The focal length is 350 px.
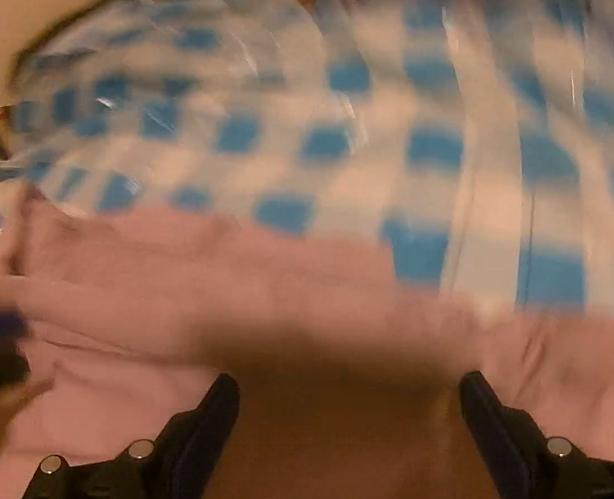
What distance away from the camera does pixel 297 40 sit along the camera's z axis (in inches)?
15.85

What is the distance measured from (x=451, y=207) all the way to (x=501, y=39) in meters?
0.226

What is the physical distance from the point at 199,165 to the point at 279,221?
15.5 centimetres

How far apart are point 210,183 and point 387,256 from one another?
208mm

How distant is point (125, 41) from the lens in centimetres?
39.7

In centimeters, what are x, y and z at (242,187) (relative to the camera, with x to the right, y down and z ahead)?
(-6.6, -6.3, 34.2)

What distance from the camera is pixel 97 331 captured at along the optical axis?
241mm

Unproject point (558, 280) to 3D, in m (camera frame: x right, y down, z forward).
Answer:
(0.179, 0.018, 0.202)

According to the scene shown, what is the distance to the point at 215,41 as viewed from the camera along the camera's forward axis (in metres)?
0.424

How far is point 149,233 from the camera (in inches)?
11.67

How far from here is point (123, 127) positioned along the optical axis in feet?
1.353

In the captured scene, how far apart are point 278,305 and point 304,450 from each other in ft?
0.327

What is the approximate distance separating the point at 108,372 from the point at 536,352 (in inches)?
11.85

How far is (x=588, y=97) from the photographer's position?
240 millimetres

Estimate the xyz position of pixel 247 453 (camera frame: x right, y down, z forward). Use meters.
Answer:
(-0.037, 0.114, 0.171)

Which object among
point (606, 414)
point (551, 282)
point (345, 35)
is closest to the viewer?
point (606, 414)

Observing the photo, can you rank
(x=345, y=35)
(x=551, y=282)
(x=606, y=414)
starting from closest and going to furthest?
1. (x=606, y=414)
2. (x=551, y=282)
3. (x=345, y=35)

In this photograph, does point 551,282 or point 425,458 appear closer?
point 425,458

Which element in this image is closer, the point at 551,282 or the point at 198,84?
the point at 551,282

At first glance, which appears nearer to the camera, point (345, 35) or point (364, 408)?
point (364, 408)

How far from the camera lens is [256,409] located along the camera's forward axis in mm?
190

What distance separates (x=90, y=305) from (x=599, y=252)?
418mm

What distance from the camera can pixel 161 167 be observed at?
393 millimetres
